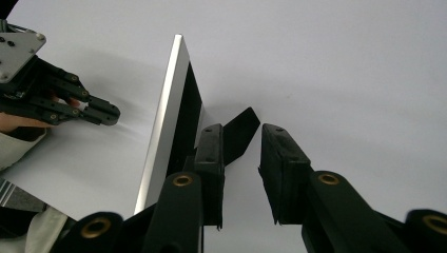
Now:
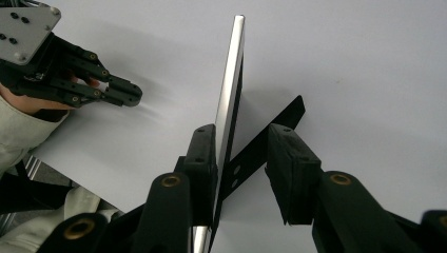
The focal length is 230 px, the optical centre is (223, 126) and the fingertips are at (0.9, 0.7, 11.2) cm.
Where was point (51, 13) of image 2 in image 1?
[36, 38]
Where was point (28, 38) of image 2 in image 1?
[13, 59]
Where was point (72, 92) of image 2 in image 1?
[51, 110]
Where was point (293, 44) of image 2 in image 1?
[248, 65]
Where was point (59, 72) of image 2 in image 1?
[40, 91]
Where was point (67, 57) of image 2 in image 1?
[50, 78]
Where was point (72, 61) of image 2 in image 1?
[53, 82]
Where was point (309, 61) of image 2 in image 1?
[262, 79]
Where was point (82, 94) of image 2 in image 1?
[61, 112]
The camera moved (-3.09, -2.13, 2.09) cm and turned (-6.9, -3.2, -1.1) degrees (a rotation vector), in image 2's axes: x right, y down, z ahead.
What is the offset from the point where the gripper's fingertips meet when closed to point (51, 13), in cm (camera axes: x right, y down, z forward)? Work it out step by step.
Same point in image 1: (36, 38)
Lens distortion: small
Corrected for the turn = (36, 38) rotated by (6.9, 3.2, 1.1) degrees = (49, 6)
Shift in y = 6 − 13 = -7 px, too small to triangulate
Depth by eye ≈ 21.6 cm
Right of the camera ≈ -16.3 cm
Down from the camera ≈ -10.8 cm
Offset = (right, down, depth) − fingertips = (-16.3, -10.8, 21.6) − (0.9, 0.7, 11.2) = (-17.2, -11.5, 10.4) cm
Would closing now pinch that exact spot? no
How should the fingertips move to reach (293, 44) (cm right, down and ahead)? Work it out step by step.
Same point in image 1: (248, 65)
Lens distortion: small
Corrected for the turn = (248, 65) rotated by (6.9, 3.2, 1.1) degrees = (264, 34)
Shift in x = 264 − 293 = -29 px
Pixels from centre = 264 − 223 = 41 px
Depth = (focal length × move right − pixels from centre × move ahead) ÷ shift = (230 × (-3.09) − 41 × 2.09) ÷ (-29) = (-710.7 − 85.69) ÷ (-29) = -796.39 ÷ (-29) = 27.5 cm
Right of the camera = (x − centre x) × depth ÷ focal length = (293 − 223) × 27.5 ÷ 230 = 8.4 cm
Down from the camera = (y − centre y) × depth ÷ focal length = (44 − 126) × 27.5 ÷ 230 = -9.8 cm
Offset = (right, down, depth) − fingertips = (8.4, -9.8, 27.5) − (0.9, 0.7, 11.2) = (7.5, -10.5, 16.3) cm
Would closing now pinch that exact spot? no
